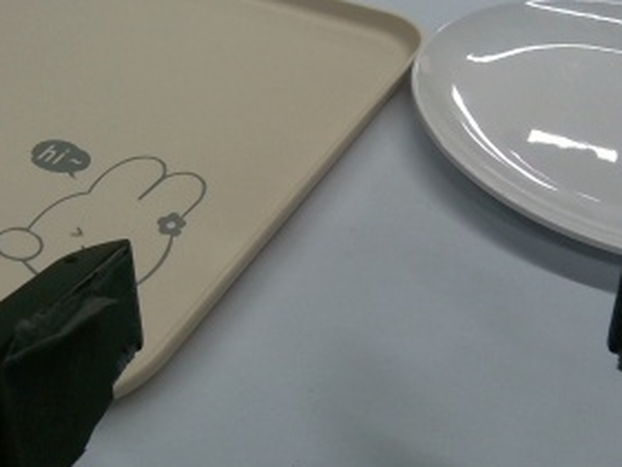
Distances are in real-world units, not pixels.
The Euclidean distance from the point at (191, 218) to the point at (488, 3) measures 25.8 cm.
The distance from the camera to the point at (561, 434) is 14.3 cm.
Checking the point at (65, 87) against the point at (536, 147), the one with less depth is the point at (536, 147).
